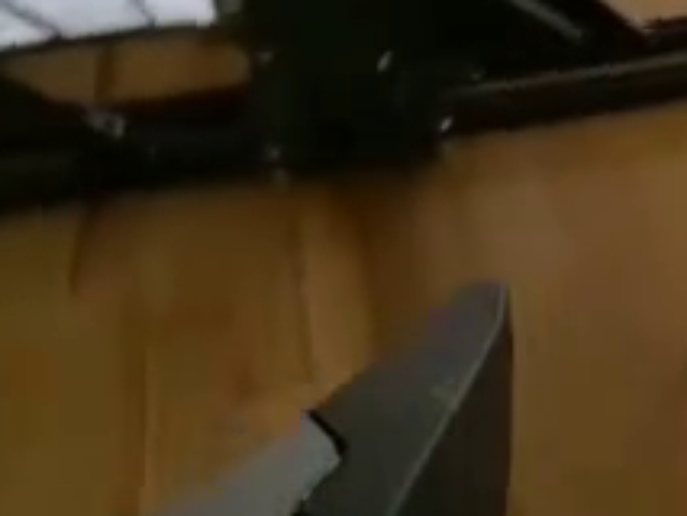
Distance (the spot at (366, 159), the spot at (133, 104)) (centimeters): 16.8
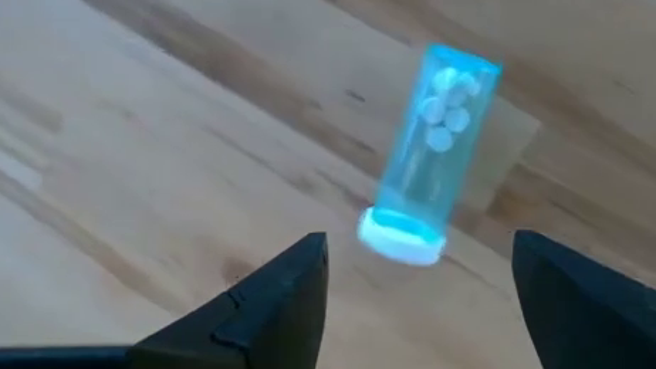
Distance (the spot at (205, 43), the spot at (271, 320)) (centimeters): 13.3
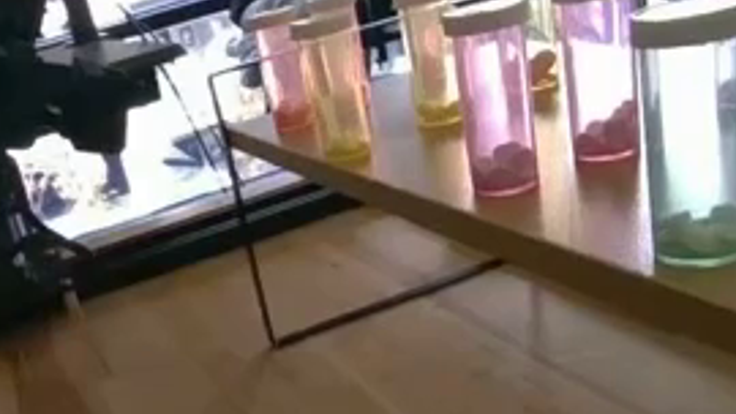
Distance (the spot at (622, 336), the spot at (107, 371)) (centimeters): 32.6
